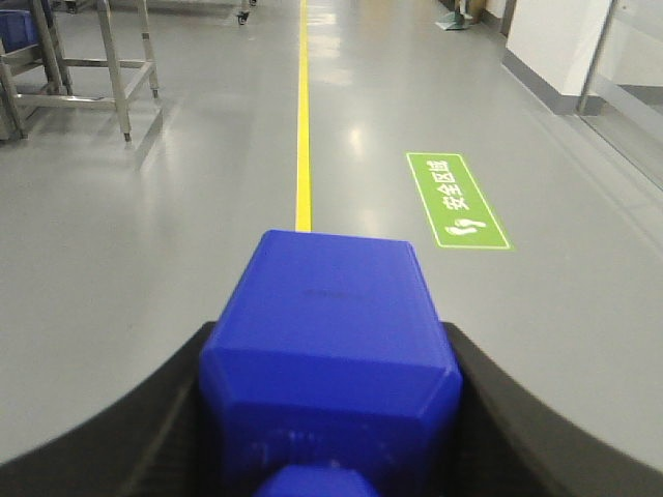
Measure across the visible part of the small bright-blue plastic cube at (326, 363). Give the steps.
True size ≈ 4.6 cm
Opposite edges: (200, 363), (457, 363)
Size in pixels = 457 − 200 = 257 px
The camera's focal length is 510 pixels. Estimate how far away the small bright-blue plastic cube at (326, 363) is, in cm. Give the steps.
Depth = focal length × true size / size in pixels = 510 × 4.6 / 257 = 9.1 cm
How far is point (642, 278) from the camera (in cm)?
177.2
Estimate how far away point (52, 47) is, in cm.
267.2
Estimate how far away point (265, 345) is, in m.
0.094
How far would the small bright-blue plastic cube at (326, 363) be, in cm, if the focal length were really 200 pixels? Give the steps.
Depth = focal length × true size / size in pixels = 200 × 4.6 / 257 = 3.6 cm
